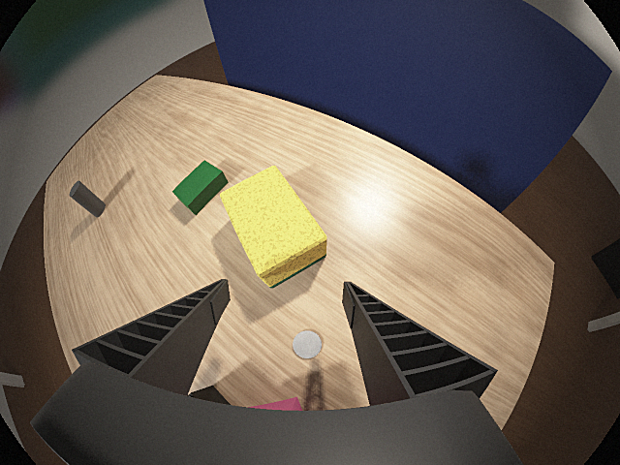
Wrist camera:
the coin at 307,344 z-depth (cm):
16.0
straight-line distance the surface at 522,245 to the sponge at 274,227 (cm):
28.3
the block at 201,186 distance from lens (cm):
21.3
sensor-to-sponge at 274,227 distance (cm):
16.4
